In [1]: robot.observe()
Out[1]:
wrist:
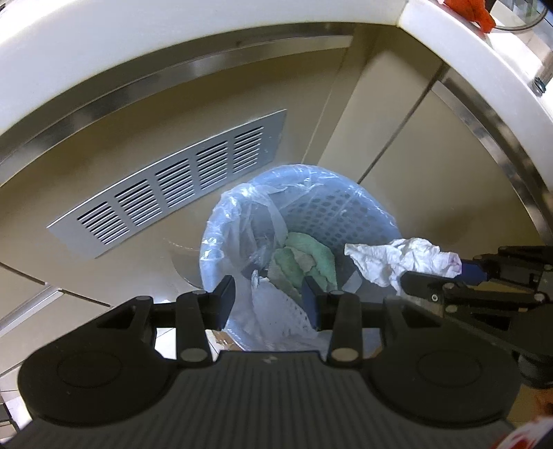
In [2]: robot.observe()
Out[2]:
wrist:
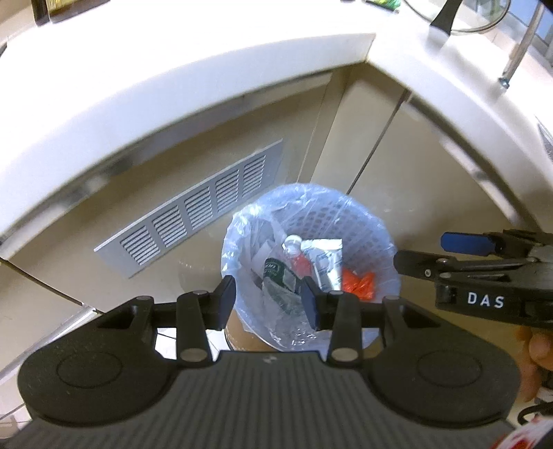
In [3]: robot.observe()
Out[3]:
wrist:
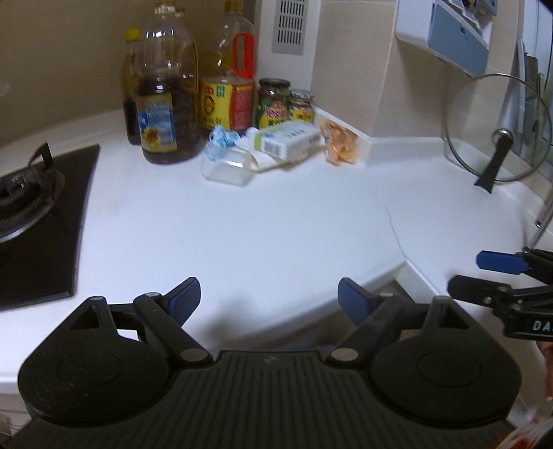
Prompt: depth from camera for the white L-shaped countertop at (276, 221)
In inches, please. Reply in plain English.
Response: It's about 12.8 inches away.

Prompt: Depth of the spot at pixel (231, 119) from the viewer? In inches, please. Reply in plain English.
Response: Around 18.8 inches.

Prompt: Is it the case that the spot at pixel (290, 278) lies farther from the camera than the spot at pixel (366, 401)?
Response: yes

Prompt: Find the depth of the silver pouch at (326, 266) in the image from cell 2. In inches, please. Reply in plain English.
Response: The depth is 12.5 inches.

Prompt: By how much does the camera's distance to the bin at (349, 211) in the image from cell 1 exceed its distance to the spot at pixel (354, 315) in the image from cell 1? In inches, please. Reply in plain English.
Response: Close to 10.0 inches.

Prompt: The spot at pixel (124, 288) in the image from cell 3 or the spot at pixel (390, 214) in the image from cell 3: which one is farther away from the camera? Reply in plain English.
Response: My answer is the spot at pixel (390, 214) in the image from cell 3.

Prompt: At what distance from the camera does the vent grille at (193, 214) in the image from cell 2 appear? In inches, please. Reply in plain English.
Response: Approximately 10.4 inches.

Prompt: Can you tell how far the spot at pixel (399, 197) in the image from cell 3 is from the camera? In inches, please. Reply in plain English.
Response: 15.7 inches, roughly.

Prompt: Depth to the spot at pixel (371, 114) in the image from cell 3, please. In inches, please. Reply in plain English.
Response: Close to 16.8 inches.

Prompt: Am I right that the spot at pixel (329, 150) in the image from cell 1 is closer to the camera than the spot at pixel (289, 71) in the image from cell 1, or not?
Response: no

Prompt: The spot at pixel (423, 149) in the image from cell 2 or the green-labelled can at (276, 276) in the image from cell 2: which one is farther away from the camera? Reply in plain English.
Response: The green-labelled can at (276, 276) in the image from cell 2, I'd say.

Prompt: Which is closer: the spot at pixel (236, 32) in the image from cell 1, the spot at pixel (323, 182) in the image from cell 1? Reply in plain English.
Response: The spot at pixel (236, 32) in the image from cell 1, I think.

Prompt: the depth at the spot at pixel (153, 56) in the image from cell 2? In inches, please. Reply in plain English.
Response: I'd estimate 4.4 inches.

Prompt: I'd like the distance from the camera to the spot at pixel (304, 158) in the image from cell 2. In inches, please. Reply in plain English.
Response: Estimated at 14.1 inches.

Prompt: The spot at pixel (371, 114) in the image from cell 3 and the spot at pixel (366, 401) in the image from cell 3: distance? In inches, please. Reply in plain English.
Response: Approximately 18.9 inches.

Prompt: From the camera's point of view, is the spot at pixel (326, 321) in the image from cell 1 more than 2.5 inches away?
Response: yes

